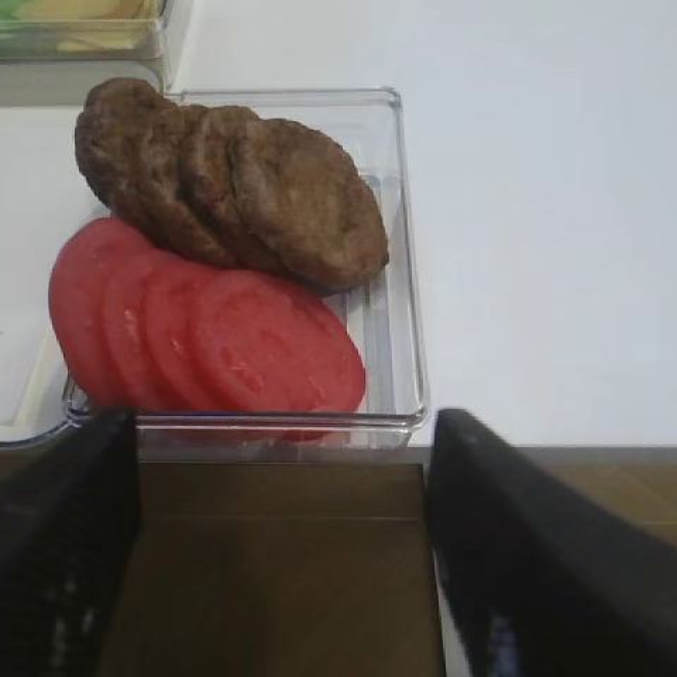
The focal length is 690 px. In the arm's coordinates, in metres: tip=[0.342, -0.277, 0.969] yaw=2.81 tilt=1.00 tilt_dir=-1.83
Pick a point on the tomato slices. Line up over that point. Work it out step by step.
Tomato slices: pixel (213, 332)
Going straight down, the gripper lands at: (330, 635)
Error right in the image ≈ -0.039 m
Error up in the image ≈ 0.102 m
Image right, in the arm's axes = (cos(yaw), sin(yaw)) = (cos(2.81), sin(2.81)) = (-0.946, 0.326)
Image up, in the arm's axes = (-sin(yaw), cos(yaw)) = (-0.326, -0.946)
Move = error right * image right + error up * image up = -0.039 * (-0.946, 0.326) + 0.102 * (-0.326, -0.946) = (0.004, -0.109) m
Target = tip + move = (0.342, -0.277) + (0.004, -0.109) = (0.346, -0.386) m
Distance to move = sqrt(0.004^2 + (-0.109)^2) = 0.109 m
Lined up before the move (within 0.02 m)? 0.109 >= 0.02, so no
